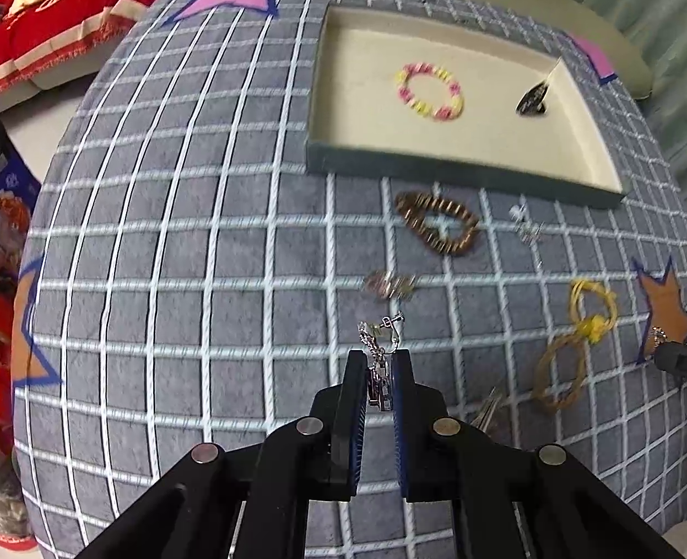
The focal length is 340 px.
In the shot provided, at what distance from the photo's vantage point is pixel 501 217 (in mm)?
239

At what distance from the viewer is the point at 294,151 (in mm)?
240

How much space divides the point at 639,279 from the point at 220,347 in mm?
366

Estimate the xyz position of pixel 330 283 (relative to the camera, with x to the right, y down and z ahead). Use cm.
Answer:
(-0.8, 0.2, 21.2)

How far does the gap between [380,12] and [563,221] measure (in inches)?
10.96

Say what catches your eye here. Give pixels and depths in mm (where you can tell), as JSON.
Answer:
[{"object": "brown spiral hair tie", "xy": [438, 222]}, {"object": "silver clip earring", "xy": [379, 337], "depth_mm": 138}, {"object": "grey checked cloth", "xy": [184, 254], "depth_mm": 209}]

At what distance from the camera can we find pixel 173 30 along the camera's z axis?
0.28 m

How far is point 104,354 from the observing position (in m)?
0.18

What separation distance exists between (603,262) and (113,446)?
410 millimetres

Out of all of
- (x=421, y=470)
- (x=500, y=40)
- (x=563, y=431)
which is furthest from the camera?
(x=500, y=40)

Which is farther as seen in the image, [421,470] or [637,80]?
[637,80]

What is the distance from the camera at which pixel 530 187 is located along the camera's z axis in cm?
23.6

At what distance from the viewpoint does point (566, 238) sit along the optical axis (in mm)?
241

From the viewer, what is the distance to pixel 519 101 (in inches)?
11.23

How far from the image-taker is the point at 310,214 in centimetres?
22.5

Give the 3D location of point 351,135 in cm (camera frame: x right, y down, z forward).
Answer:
(0.5, -11.0, 24.5)

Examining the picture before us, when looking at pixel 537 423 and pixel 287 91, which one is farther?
pixel 287 91

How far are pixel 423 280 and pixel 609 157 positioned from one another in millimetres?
244
